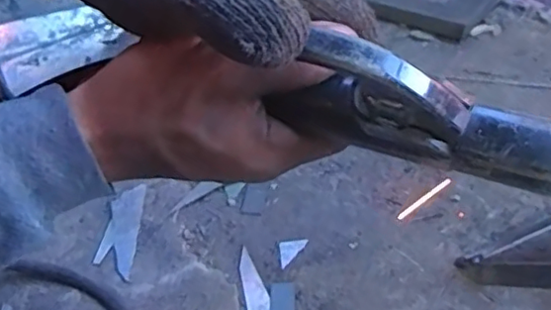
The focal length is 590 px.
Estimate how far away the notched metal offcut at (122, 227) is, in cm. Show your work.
Edge pixels: (143, 185), (118, 276)
Real size ≈ 10.4 cm
Apparent size = sqrt((143 - 118)^2 + (276 - 185)^2) = 94 px
Depth = focal length * real size / apparent size = 590 * 10.4 / 94 = 65.3 cm
